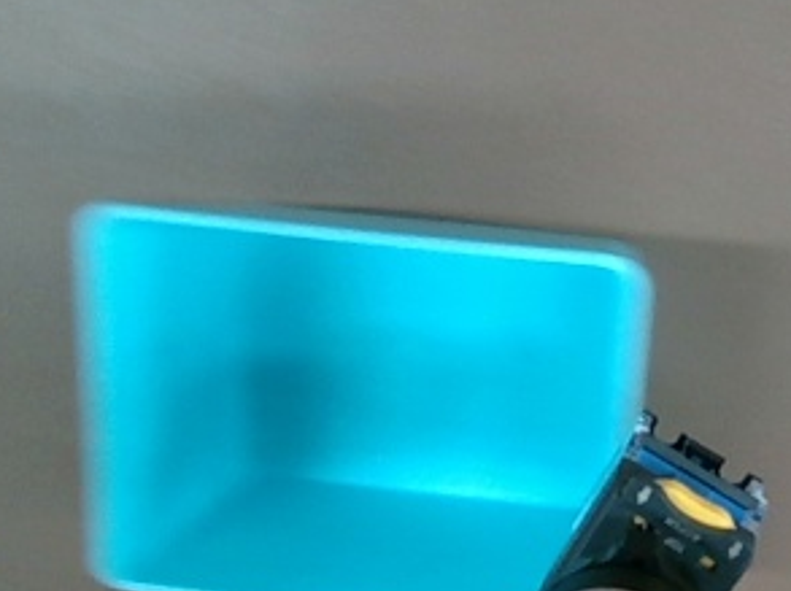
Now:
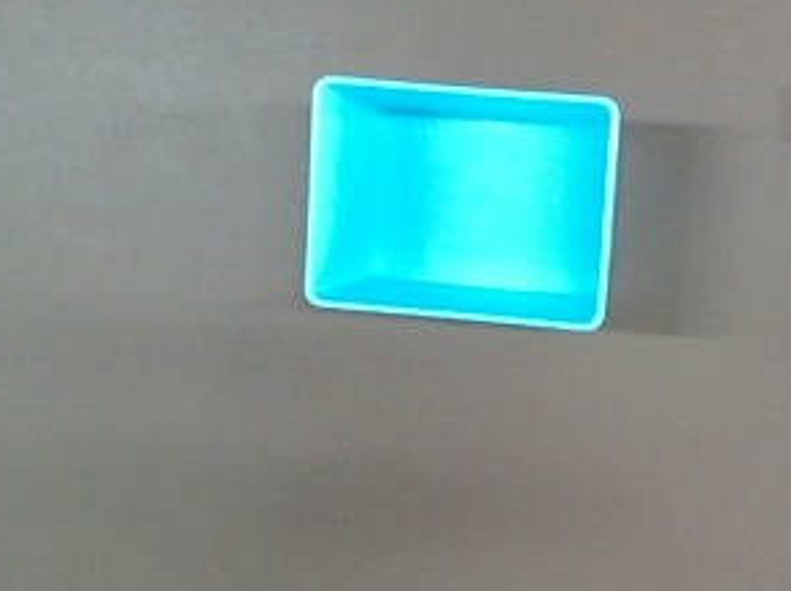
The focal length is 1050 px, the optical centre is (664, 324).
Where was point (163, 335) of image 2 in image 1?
out of view
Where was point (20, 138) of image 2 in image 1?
out of view
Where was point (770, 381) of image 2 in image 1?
out of view
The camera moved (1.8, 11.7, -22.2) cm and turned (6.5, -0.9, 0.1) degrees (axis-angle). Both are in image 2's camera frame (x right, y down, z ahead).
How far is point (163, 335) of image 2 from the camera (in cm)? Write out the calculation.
In image 1: out of view, so can't triangulate
Estimated depth: about 57.8 cm
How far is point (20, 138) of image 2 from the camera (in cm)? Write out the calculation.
In image 1: out of view, so can't triangulate
Estimated depth: about 57.0 cm
